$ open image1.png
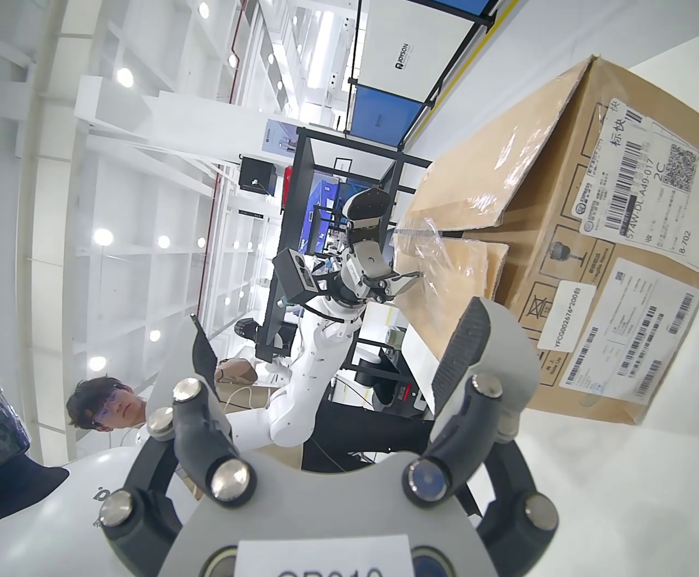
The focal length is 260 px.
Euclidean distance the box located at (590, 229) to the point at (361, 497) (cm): 20.8
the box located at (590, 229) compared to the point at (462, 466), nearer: point at (462, 466)
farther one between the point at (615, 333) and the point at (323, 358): point at (323, 358)
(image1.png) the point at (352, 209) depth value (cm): 31.2
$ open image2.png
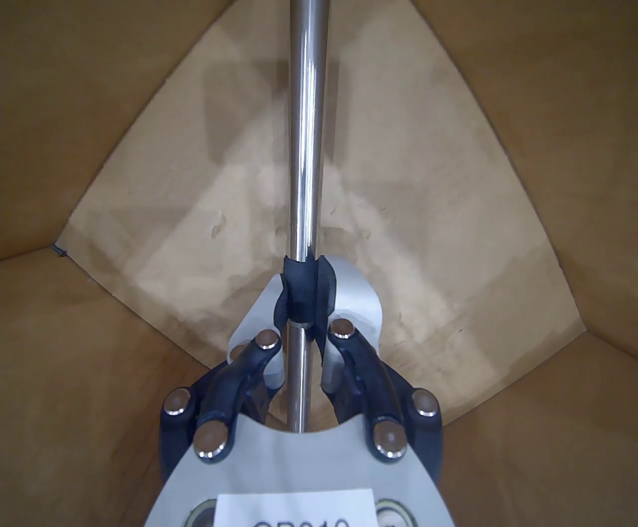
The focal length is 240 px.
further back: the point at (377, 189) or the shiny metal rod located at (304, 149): point at (377, 189)
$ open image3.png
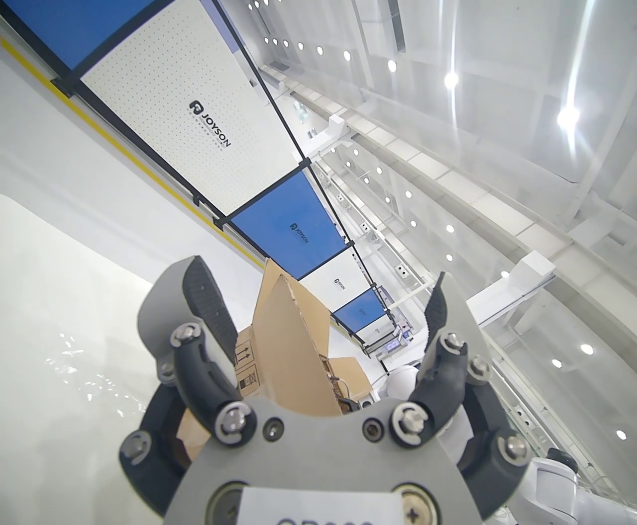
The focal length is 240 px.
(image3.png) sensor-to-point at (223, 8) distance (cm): 146.0
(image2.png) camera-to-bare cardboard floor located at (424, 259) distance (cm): 14.7
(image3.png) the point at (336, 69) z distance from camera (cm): 852.1
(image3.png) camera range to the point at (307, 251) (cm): 331.7
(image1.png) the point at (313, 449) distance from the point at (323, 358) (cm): 65.8
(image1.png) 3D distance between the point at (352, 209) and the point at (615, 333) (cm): 26.3
